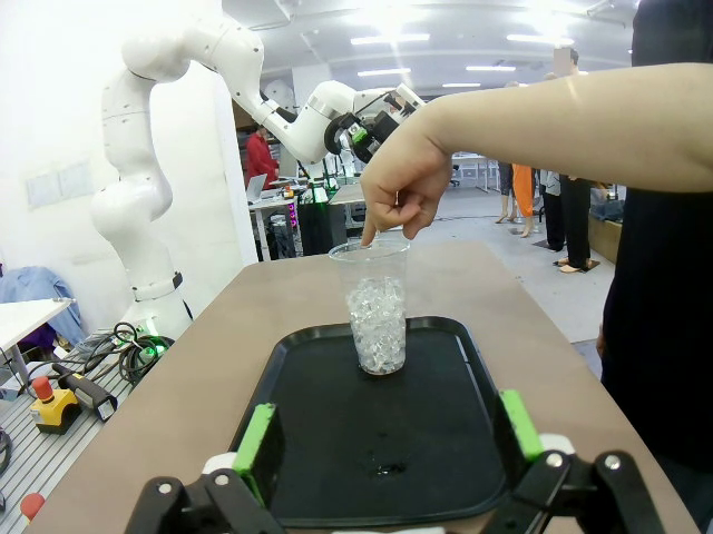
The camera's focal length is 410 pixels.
Input: Judging by depth only, is point (171, 369) nearer to the viewer than point (35, 204)? Yes or no?
Output: yes
Input: how far away is point (48, 290) from the camera in this shot
No need to be exact.
Output: 6 feet
Input: Determine the distance from point (48, 290) to point (35, 204). No need to be exact.
Output: 2 feet
Input: Could you check which is nearer to the camera, point (541, 68) or point (485, 498)?
Output: point (485, 498)
Input: Could you estimate how far point (232, 131) is from the camera? No need to be exact.
Output: 6 feet
Input: How far into the scene is point (330, 41), counting from the camera? No need to be exact.
Output: 15 feet
